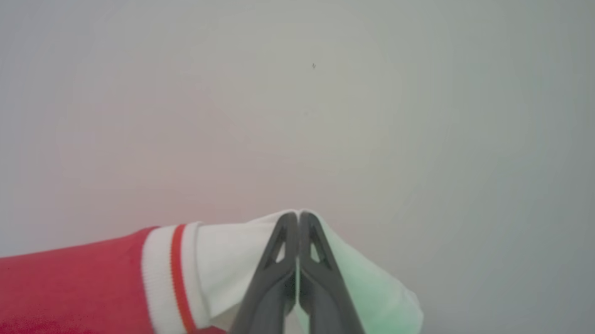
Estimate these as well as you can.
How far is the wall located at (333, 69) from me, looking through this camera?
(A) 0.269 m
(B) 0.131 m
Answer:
(A)
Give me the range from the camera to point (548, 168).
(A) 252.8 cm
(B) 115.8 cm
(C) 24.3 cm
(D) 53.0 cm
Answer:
(C)
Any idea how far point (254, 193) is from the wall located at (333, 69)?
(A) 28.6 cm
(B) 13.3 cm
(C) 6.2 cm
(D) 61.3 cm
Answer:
(B)
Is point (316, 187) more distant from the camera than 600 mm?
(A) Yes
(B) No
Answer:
(B)
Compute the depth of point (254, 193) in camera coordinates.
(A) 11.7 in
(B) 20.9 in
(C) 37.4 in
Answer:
(A)
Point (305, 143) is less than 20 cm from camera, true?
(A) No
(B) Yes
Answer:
(A)
